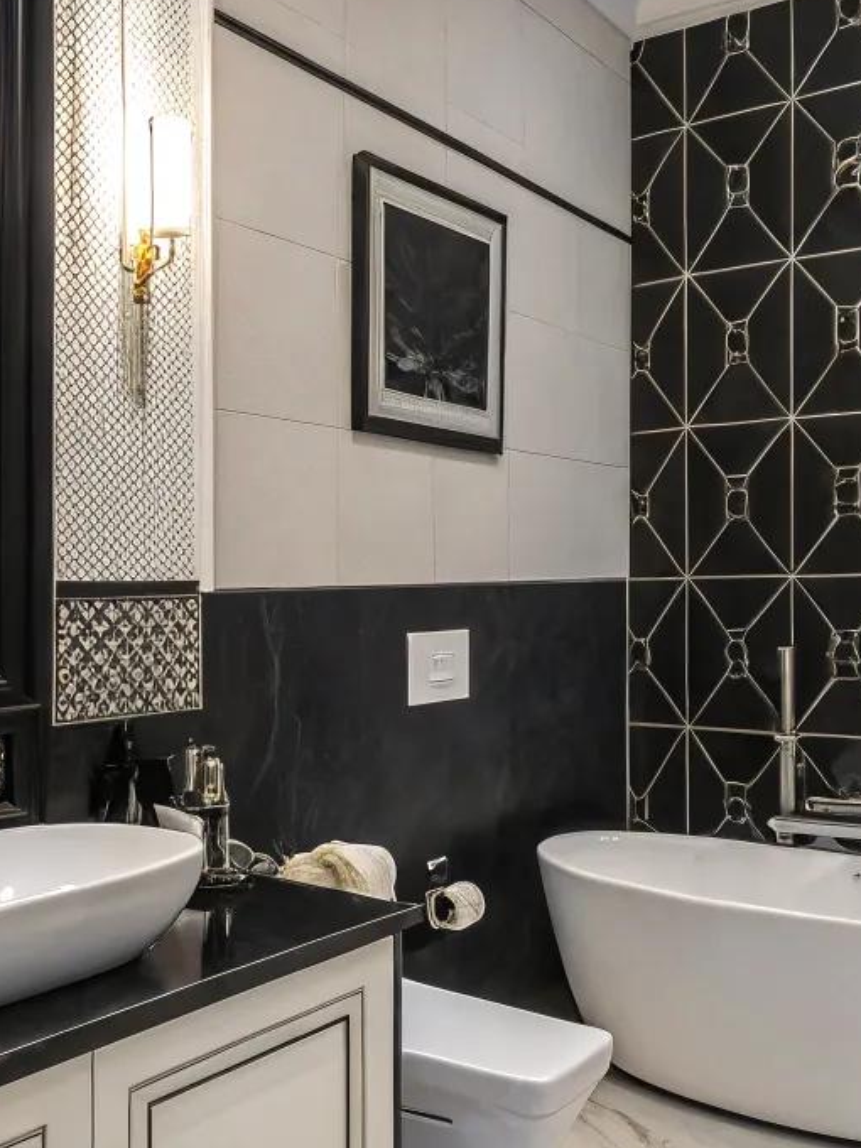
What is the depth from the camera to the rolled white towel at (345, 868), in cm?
227.7
